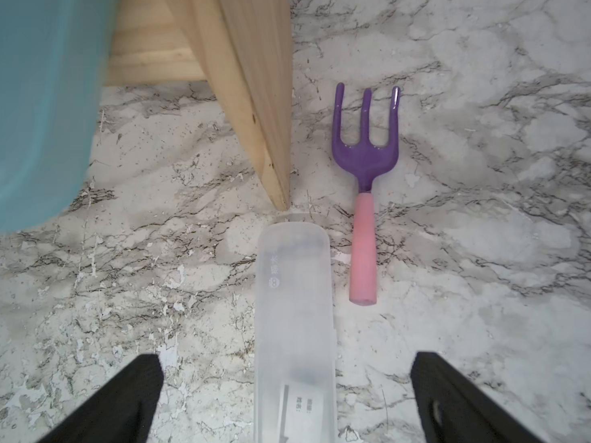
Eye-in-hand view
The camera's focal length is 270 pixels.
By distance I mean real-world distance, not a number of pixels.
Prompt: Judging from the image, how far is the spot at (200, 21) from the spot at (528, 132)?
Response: Best guess: 35.5cm.

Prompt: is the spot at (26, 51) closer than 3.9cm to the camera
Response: no

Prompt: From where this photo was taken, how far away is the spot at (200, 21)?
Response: Depth: 7.6cm.

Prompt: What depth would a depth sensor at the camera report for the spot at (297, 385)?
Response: Roughly 25.1cm.

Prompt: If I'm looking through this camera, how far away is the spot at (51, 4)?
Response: I'd estimate 7.2cm.

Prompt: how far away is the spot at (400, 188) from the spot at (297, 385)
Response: Roughly 20.9cm.

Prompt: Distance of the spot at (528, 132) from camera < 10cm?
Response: no

